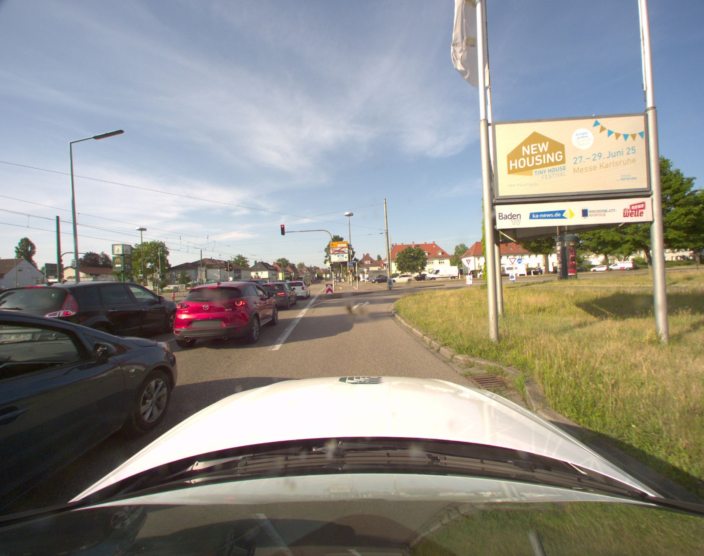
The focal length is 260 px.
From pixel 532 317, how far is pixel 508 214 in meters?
3.78

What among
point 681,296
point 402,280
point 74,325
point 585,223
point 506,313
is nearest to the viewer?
point 74,325

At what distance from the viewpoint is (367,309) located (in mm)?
12985

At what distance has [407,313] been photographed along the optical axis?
355 inches

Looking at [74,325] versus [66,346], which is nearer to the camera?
[74,325]

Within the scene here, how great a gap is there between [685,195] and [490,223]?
1378 inches

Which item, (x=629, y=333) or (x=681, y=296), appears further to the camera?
(x=681, y=296)

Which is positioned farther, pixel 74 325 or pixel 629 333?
pixel 629 333

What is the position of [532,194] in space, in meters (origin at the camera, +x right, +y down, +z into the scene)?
(3.46, -1.59, 5.19)

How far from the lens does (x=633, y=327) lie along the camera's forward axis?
6.00 metres

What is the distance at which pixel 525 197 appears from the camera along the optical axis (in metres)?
5.20

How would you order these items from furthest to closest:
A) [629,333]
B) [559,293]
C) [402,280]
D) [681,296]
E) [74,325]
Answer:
[402,280] → [559,293] → [681,296] → [629,333] → [74,325]

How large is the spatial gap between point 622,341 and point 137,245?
337 feet

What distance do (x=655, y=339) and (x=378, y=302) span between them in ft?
39.1

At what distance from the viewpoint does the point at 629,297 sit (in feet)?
33.5

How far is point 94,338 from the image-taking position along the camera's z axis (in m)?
2.75

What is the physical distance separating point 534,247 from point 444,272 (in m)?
15.4

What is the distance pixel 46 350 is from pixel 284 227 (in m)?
28.1

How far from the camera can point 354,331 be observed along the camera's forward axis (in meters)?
7.53

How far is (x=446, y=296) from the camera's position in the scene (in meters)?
15.3

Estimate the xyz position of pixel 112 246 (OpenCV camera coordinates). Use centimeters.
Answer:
(-2287, -272, 2462)

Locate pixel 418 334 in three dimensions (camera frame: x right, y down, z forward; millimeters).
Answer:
(1586, 1474, 6828)

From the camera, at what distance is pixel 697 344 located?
4.66m
